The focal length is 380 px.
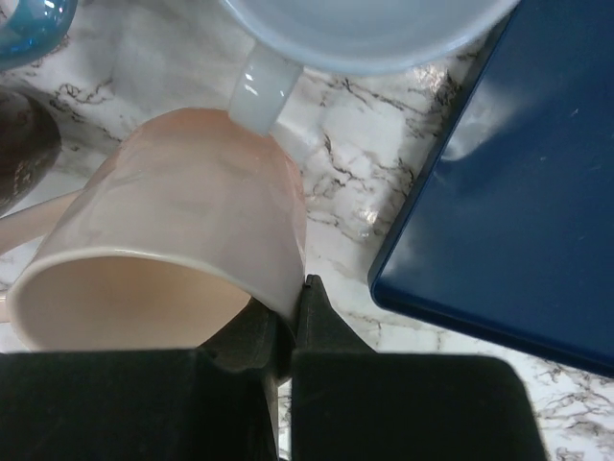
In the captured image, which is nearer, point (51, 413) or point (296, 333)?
point (51, 413)

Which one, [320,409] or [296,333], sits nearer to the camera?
[320,409]

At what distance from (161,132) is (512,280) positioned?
20.6 cm

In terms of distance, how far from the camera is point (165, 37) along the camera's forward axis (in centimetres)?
17.1

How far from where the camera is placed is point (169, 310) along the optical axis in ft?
0.523

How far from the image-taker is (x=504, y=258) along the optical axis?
0.710ft

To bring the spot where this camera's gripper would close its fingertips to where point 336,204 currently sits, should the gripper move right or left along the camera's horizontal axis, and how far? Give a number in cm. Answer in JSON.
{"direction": "right", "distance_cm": 2.1}

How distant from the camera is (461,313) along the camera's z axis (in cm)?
23.5

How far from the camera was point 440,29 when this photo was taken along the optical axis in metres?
0.087

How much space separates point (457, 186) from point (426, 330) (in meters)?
0.101

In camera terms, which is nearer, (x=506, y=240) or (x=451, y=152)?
(x=451, y=152)

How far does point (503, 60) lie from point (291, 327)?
158mm

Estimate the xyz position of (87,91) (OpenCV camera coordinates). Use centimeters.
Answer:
(-10.9, -6.9, 18.3)

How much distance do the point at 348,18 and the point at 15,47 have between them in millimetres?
122

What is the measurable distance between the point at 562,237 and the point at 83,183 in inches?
10.56

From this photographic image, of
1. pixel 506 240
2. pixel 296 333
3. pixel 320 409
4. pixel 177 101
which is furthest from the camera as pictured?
pixel 506 240

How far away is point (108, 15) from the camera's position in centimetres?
16.8

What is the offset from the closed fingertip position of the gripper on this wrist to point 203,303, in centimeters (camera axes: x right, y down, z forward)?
(-4.0, 1.1, 1.3)

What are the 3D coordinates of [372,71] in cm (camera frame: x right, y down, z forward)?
(1.5, -3.8, 8.8)

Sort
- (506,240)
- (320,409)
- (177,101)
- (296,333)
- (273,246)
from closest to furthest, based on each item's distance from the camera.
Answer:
(320,409) → (296,333) → (273,246) → (177,101) → (506,240)

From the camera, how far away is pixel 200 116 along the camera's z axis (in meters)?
0.138

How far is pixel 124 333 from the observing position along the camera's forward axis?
146mm

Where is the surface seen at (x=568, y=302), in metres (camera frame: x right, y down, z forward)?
(0.160, 0.043, 0.230)

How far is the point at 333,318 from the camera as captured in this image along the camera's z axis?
0.315ft

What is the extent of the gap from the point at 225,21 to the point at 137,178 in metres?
0.099

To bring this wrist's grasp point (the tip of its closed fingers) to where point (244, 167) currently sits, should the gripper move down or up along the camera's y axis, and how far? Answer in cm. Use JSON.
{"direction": "up", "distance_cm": 4.1}

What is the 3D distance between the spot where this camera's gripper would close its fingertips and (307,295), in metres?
0.034
